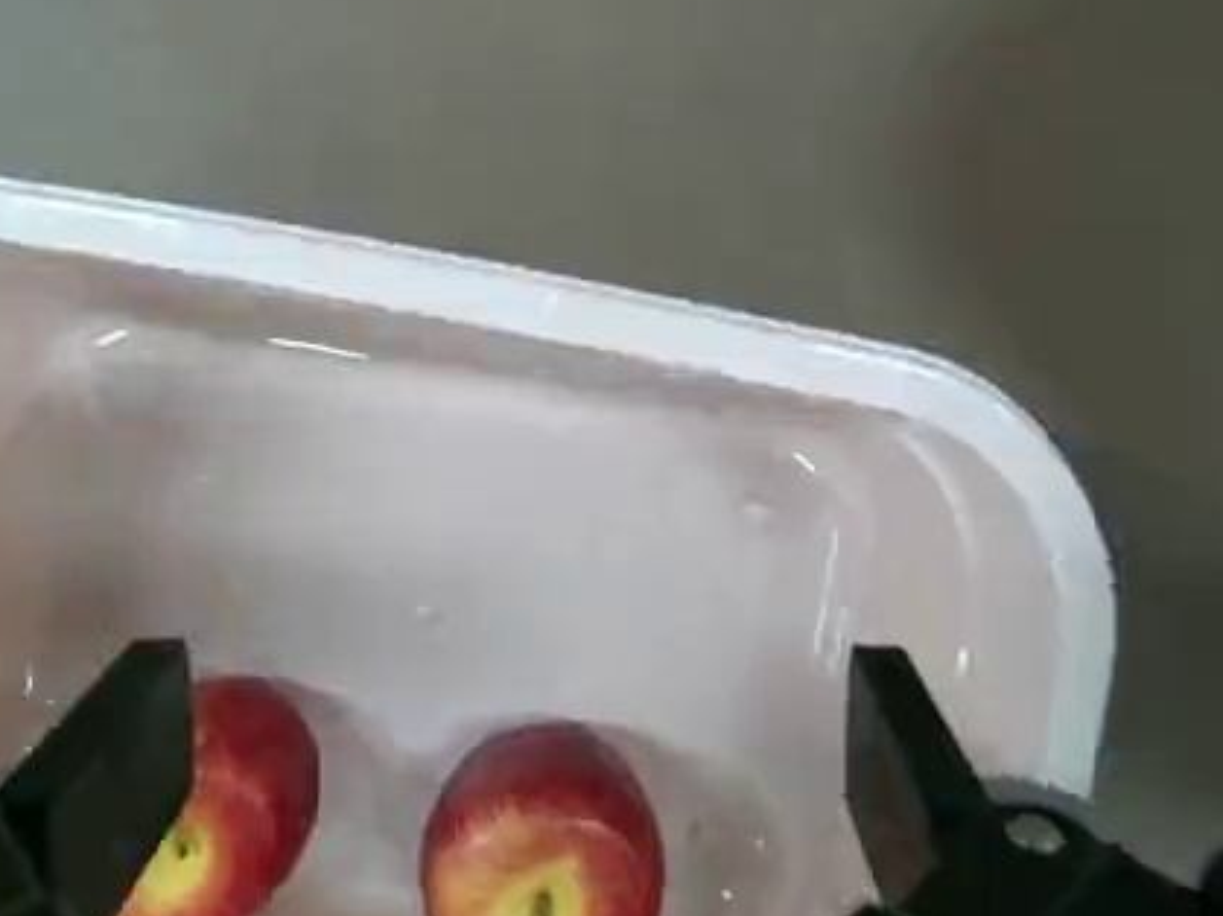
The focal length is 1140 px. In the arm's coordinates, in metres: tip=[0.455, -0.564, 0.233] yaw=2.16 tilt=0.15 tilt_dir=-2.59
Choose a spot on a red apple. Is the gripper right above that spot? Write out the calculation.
Red apple: at (240, 832)
Going straight down, the gripper lands at: (569, 456)
Error right in the image ≈ -0.094 m
Error up in the image ≈ -0.103 m
Image right, in the arm's axes = (cos(yaw), sin(yaw)) = (cos(2.16), sin(2.16)) = (-0.556, 0.831)
Image up, in the arm's axes = (-sin(yaw), cos(yaw)) = (-0.831, -0.556)
Move = error right × image right + error up × image up = -0.094 × (-0.556, 0.831) + (-0.103) × (-0.831, -0.556) = (0.138, -0.021) m
Goal = tip + move = (0.455, -0.564) + (0.138, -0.021) = (0.593, -0.585) m
Length of the move = √(0.138² + (-0.021)²) = 0.140 m
Lined up (within 0.02 m)? 0.140 ≥ 0.02, so no
